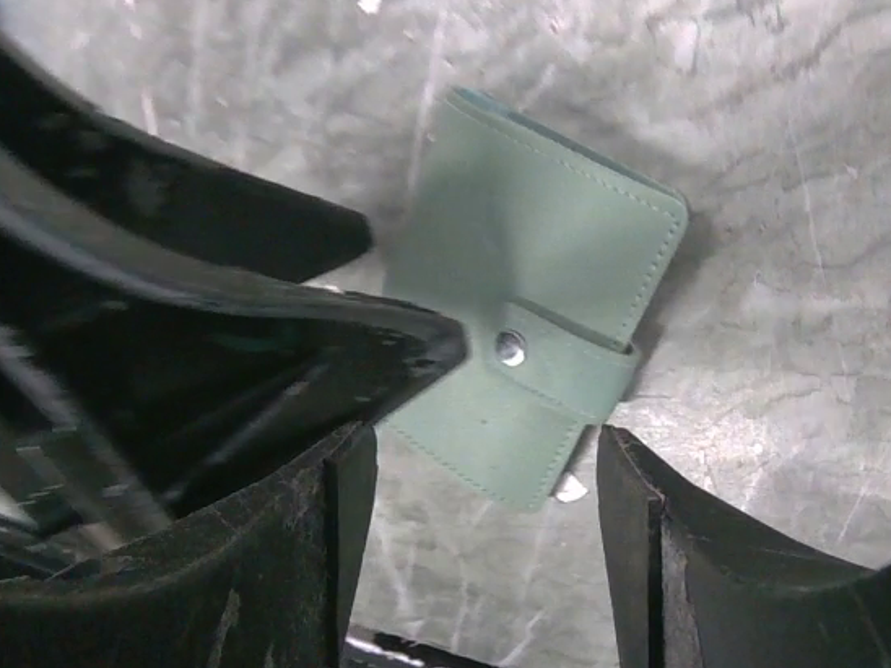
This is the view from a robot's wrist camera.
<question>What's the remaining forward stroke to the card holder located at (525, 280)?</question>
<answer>It's 6.2 cm.</answer>
